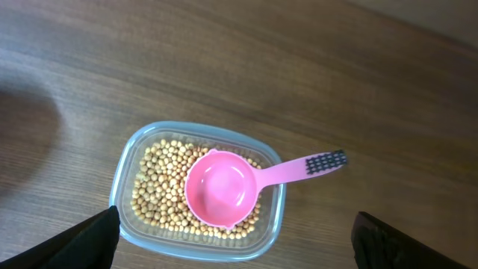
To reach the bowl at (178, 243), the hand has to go left.
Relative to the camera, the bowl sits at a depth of 21.6 centimetres.
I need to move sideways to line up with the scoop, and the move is 1.4 centimetres left.
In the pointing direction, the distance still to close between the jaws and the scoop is 14.9 centimetres.
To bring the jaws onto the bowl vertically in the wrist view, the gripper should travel 10.8 centimetres down.
